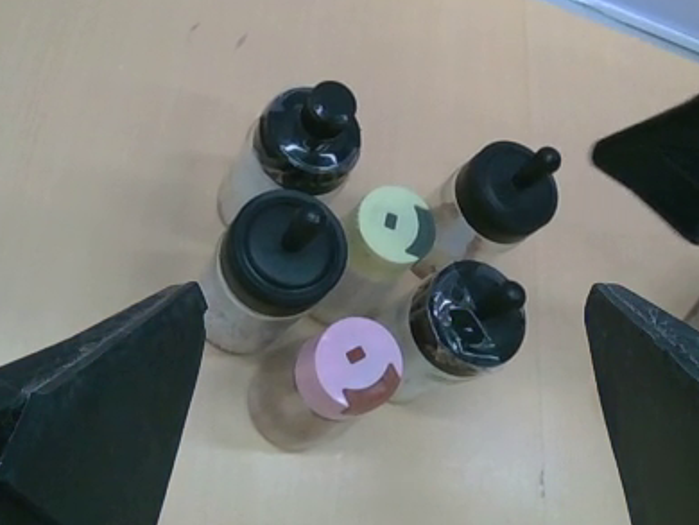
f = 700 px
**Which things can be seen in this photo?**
Six small lidded bottles, dark gripper fingers and a tabletop

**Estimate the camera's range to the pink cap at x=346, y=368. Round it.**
34 cm, roughly.

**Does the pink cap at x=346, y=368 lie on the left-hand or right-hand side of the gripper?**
Left!

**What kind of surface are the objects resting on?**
A light wood-coloured tabletop

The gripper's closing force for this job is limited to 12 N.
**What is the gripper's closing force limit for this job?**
12 N

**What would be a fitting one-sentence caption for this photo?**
A group of small clear bottles with different lids stands on a table between dark gripper fingers.

